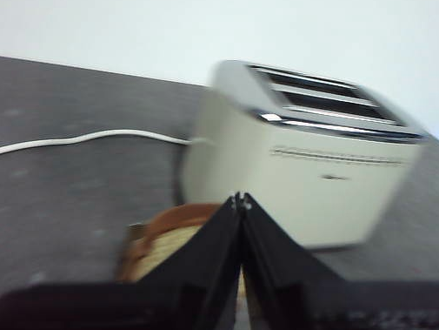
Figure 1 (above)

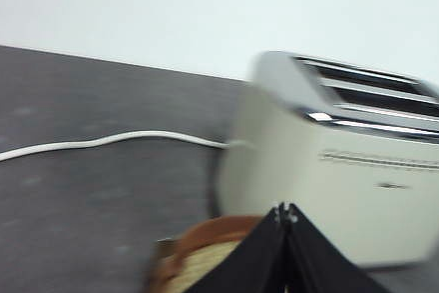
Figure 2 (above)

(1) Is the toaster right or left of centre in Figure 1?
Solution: Right
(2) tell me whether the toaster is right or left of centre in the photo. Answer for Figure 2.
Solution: Right
